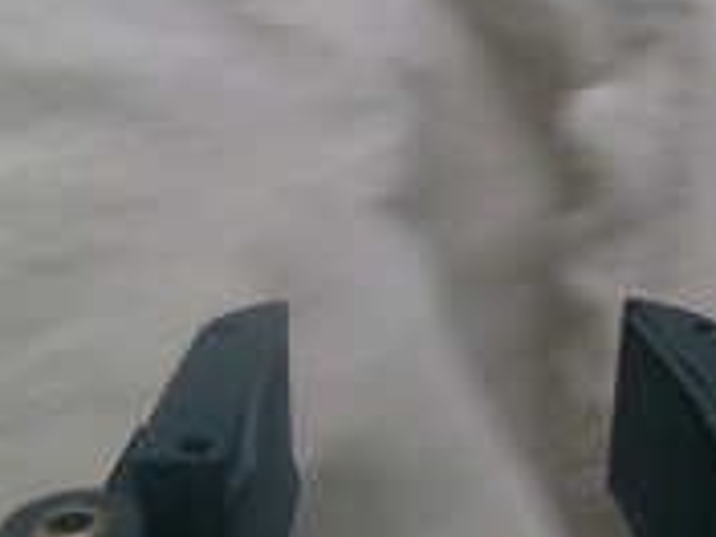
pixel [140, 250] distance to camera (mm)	165
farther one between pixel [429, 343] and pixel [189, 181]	pixel [189, 181]
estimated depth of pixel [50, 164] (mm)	173
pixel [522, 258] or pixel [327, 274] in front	pixel [327, 274]
